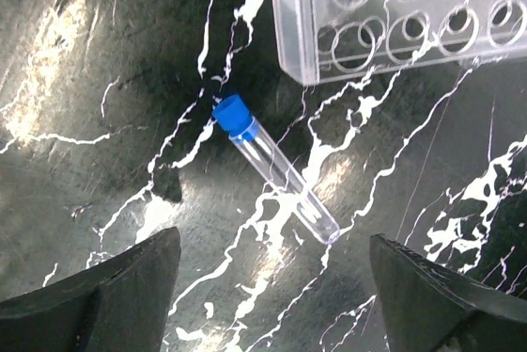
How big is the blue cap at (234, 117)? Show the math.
Actual span ~ 1.8 cm
Opposite edges: (222, 100), (249, 139)
Span in pixels = sqrt((249 - 222)**2 + (139 - 100)**2) = 47 px
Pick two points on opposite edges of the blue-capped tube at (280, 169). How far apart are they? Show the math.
Actual span ~ 1.3 cm
Opposite edges: (267, 180), (290, 162)
Span in pixels = sqrt((290 - 267)**2 + (180 - 162)**2) = 29 px
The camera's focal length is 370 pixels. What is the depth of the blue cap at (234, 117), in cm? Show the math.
Depth = focal length * actual span / span in pixels = 370 * 1.8 / 47 = 14.2 cm
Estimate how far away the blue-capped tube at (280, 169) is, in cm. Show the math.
Depth = focal length * actual span / span in pixels = 370 * 1.3 / 29 = 16.6 cm
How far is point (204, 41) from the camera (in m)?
0.137
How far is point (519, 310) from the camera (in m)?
0.072
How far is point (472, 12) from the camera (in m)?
0.151
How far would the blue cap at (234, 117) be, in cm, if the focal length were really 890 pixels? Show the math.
Depth = focal length * actual span / span in pixels = 890 * 1.8 / 47 = 34.1 cm
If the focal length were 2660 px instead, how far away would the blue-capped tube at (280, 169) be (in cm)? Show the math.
Depth = focal length * actual span / span in pixels = 2660 * 1.3 / 29 = 119.2 cm
